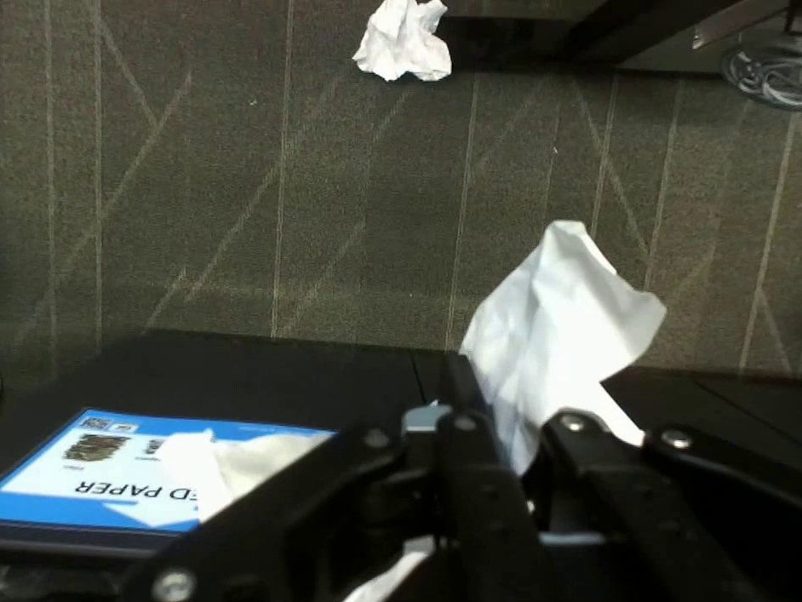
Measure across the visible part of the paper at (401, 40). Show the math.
Real size ≈ 12.8 cm
Edge pixels: (361, 40), (441, 40)
Apparent size = 441 - 361 = 80 px
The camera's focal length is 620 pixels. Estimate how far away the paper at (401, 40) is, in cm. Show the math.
Distance = focal length * real size / apparent size = 620 * 12.8 / 80 = 99.2 cm
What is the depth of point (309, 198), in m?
1.059
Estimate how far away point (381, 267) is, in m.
1.082
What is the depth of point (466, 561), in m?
0.082
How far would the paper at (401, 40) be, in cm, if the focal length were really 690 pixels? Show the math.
Distance = focal length * real size / apparent size = 690 * 12.8 / 80 = 110.4 cm
